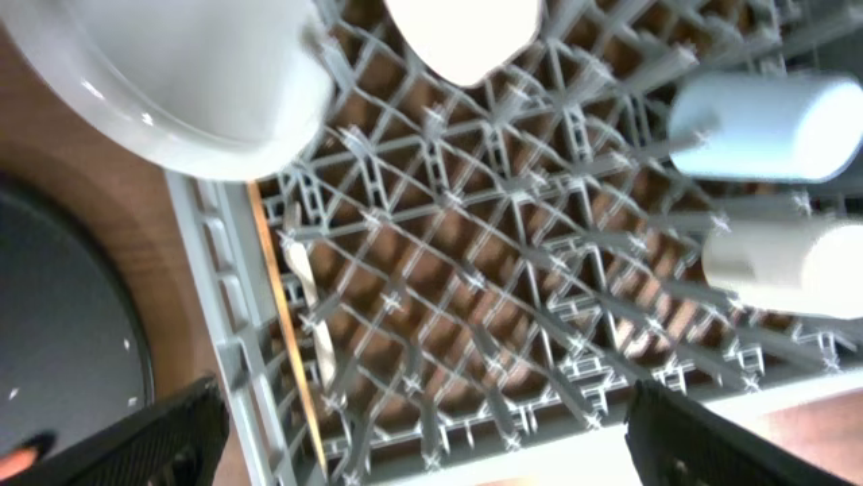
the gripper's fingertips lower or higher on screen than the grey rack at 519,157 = Lower.
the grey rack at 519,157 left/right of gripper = Right.
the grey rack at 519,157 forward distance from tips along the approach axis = 11 inches.
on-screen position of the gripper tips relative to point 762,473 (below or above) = Above.
